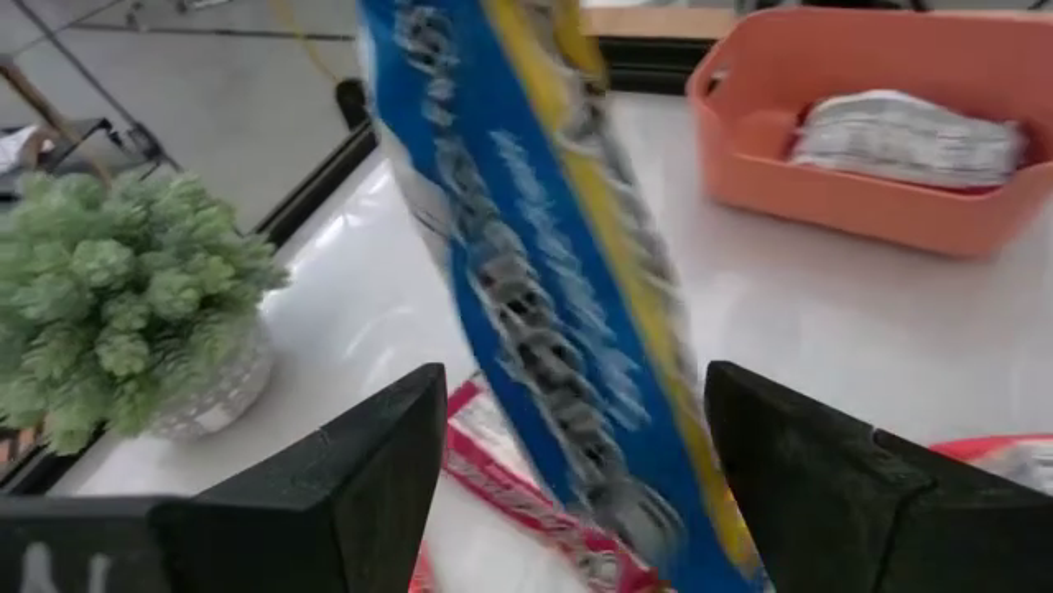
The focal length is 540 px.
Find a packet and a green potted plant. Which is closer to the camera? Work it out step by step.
Packet: pixel (484, 73), depth ≈ 7.4 cm
Green potted plant: pixel (137, 279), depth ≈ 24.9 cm
Depths: 7.4 < 24.9
Closer to the camera: packet
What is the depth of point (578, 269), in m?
0.082
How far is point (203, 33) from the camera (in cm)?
352.8
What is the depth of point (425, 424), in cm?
9.0
